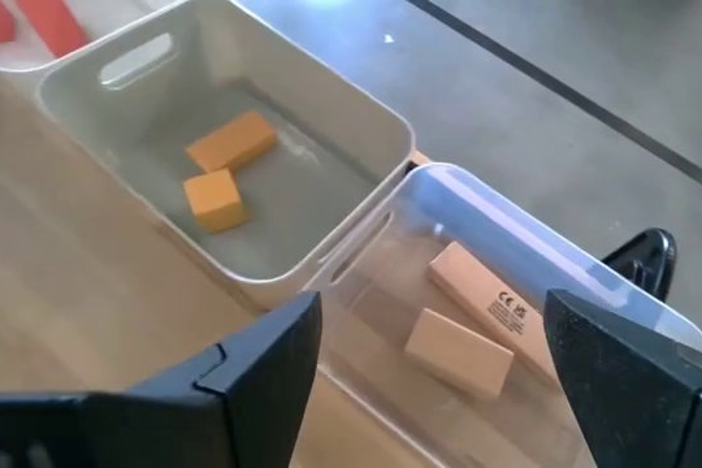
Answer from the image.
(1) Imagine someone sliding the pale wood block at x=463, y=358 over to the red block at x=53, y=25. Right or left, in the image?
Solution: Left
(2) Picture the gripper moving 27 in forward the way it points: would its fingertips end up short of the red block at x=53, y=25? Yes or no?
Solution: No
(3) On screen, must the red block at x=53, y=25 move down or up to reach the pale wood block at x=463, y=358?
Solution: Down
